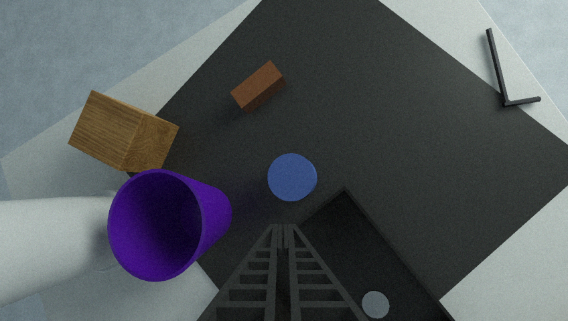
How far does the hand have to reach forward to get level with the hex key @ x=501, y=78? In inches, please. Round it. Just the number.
4

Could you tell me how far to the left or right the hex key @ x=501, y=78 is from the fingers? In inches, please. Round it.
8 right

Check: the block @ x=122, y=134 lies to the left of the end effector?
Yes

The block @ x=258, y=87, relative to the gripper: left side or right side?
left

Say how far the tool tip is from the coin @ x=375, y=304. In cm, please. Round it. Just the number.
16

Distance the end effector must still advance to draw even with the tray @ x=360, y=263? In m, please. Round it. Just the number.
0.09

